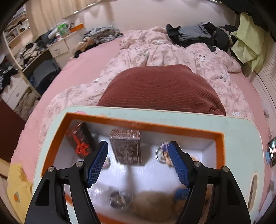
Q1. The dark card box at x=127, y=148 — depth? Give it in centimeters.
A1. 13.4 cm from the camera.

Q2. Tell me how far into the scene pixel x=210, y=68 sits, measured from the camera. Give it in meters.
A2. Roughly 0.439 m.

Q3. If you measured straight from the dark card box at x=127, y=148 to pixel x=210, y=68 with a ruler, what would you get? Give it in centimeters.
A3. It comes to 59.7 cm.

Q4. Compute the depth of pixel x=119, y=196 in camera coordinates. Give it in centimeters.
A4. Around 12.9 cm.

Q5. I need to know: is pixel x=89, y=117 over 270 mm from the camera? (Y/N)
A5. N.

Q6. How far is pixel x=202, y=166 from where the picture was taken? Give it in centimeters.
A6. Pixel x=202, y=166 sits about 6.5 cm away.

